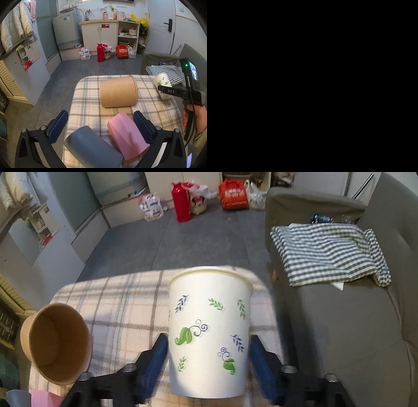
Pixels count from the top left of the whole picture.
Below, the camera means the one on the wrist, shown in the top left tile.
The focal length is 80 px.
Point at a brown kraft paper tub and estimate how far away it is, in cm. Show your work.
Location: (118, 91)
Opposite edges: (99, 94), (137, 90)
Span in pixels = √((137 − 99)² + (94 − 90)²) = 38 px
Real span ≈ 8.9 cm
Depth = focal length × real span / span in pixels = 80 × 8.9 / 38 = 18.7 cm
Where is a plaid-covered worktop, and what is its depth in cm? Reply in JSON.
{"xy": [88, 98], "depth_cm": 25.5}
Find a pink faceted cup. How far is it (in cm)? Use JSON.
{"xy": [128, 136], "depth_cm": 12.2}
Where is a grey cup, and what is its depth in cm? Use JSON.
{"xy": [93, 147], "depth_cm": 10.4}
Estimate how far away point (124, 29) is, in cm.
138.4
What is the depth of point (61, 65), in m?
1.50
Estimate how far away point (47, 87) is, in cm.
105.0
